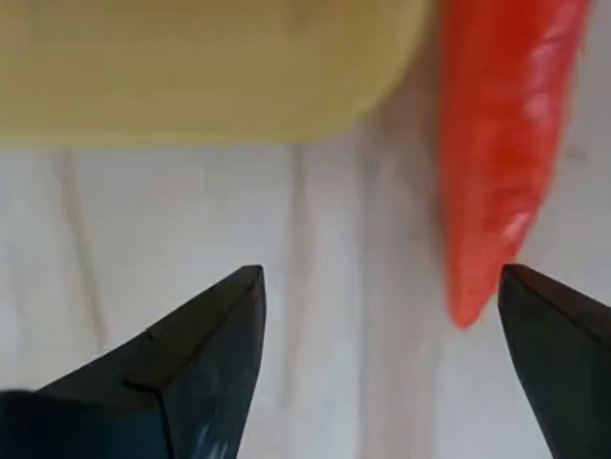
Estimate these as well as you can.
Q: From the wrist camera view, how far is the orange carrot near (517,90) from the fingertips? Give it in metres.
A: 0.053 m
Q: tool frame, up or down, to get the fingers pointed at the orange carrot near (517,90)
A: up
